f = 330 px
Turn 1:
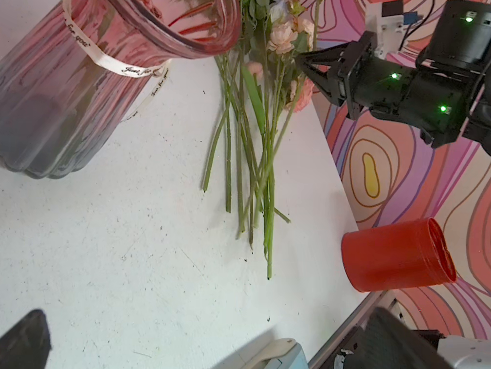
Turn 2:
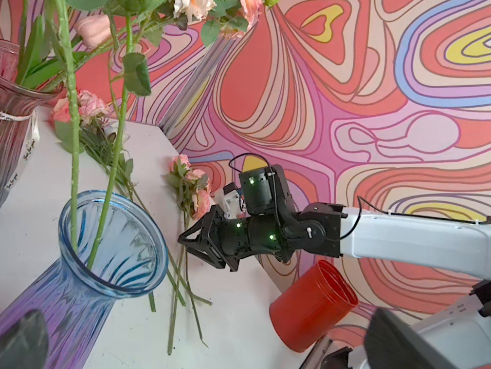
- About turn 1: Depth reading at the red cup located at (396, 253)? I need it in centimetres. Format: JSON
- {"estimate_cm": 55.7}
